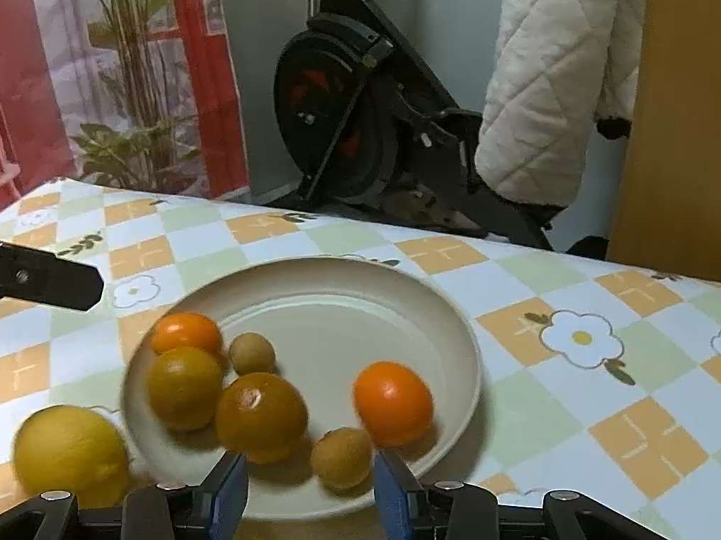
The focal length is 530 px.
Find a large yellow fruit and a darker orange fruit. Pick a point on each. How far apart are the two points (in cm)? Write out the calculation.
Large yellow fruit: at (69, 449), depth ≈ 22.2 cm
Darker orange fruit: at (392, 398), depth ≈ 24.1 cm
Gap in the image plane ≈ 15.0 cm
Depth gap = 24.1 - 22.2 = 1.9 cm
Total distance = sqrt(gap in the image plane^2 + depth gap^2) = sqrt(15.0^2 + 1.9^2) = 15.1 cm
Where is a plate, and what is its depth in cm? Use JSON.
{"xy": [328, 314], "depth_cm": 33.8}
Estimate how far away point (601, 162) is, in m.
1.017
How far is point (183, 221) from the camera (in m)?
0.480
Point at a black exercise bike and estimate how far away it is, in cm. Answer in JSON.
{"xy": [368, 122], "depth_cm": 114.9}
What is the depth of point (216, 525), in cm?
9.8
